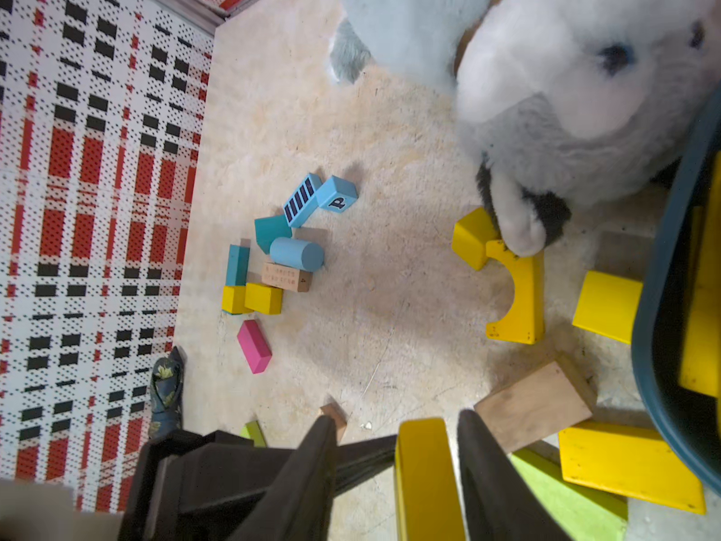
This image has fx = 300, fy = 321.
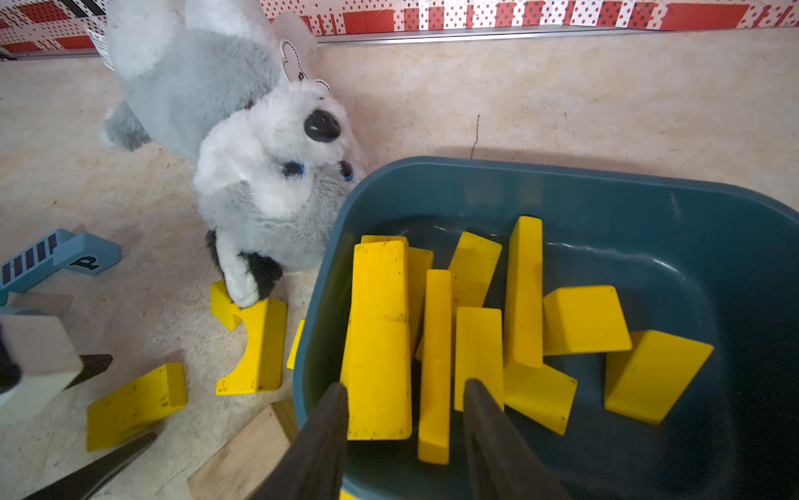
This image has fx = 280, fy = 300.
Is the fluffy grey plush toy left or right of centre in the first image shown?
right

